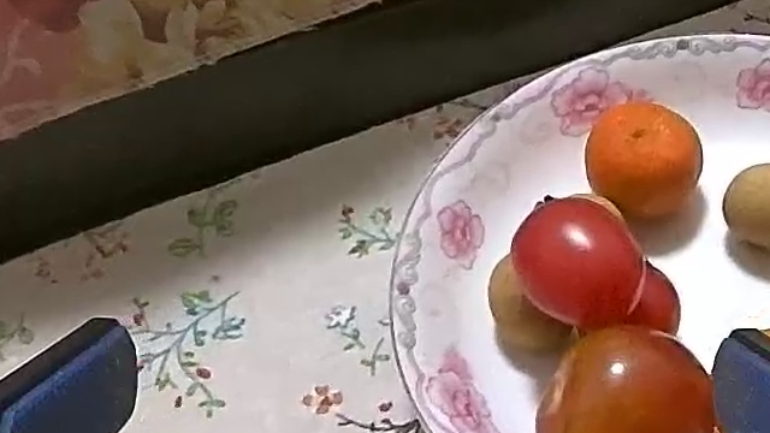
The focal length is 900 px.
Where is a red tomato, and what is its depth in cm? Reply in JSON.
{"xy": [576, 257], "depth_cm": 21.1}
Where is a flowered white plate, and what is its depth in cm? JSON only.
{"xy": [764, 100], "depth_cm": 28.6}
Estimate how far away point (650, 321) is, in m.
0.224
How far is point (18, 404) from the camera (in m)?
0.100
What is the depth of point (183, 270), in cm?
30.6
